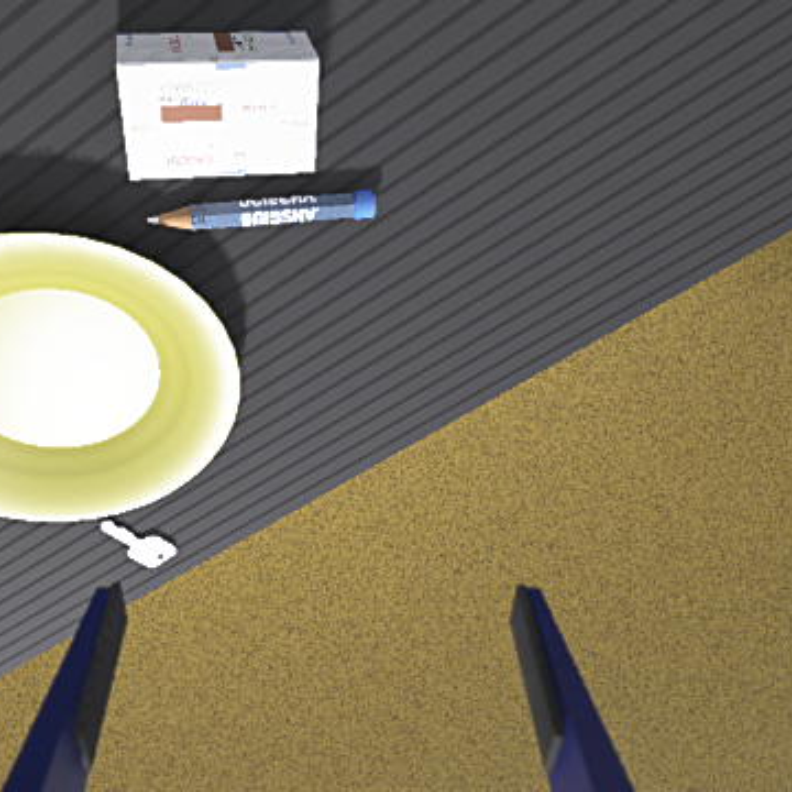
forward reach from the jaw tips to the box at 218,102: 164 millimetres.
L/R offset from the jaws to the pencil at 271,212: Left: 18 millimetres.
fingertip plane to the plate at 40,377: 185 millimetres.
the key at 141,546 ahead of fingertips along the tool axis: 202 millimetres.
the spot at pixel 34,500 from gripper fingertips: 261 millimetres.
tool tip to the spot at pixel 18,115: 210 millimetres.
